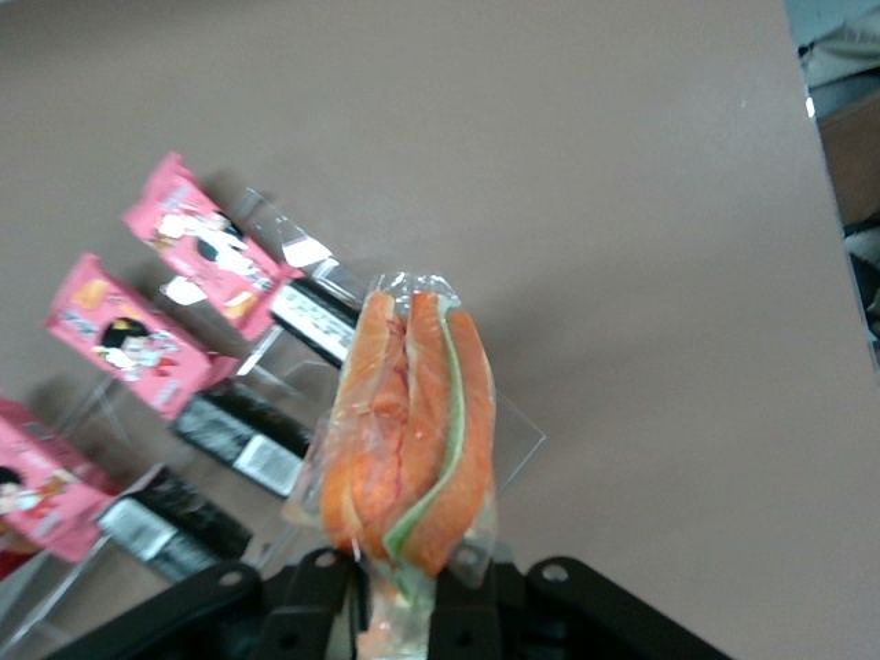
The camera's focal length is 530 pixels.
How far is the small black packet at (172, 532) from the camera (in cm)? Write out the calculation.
Real size ≈ 4.5 cm
Edge pixels: (148, 564), (202, 495)
Size in the image = √((202 - 148)² + (564 - 495)²) = 88 px
Distance = focal length × real size / size in the image = 530 × 4.5 / 88 = 27.1 cm
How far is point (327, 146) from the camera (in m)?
0.409
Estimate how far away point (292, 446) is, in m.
0.282
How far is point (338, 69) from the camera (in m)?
0.407
